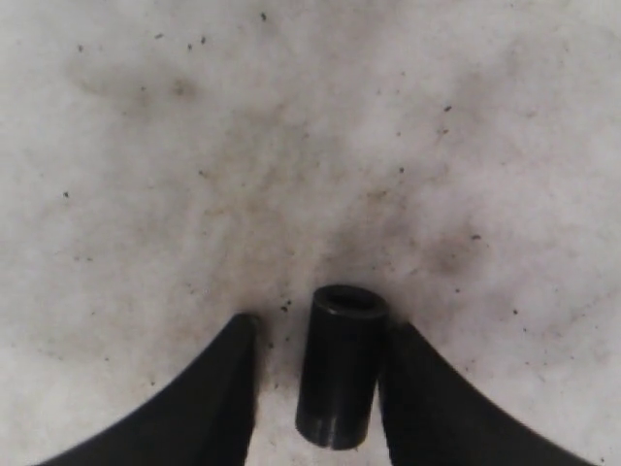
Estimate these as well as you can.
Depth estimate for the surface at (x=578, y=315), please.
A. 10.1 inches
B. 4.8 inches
B.
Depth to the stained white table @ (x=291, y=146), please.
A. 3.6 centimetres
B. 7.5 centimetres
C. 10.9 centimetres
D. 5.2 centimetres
C.
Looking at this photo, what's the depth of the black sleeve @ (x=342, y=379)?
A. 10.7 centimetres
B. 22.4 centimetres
A.
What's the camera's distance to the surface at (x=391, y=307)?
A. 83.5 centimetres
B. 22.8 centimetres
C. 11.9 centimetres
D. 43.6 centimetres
C.
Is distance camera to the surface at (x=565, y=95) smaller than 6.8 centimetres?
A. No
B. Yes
A.
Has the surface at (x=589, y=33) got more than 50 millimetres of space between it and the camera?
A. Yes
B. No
A.
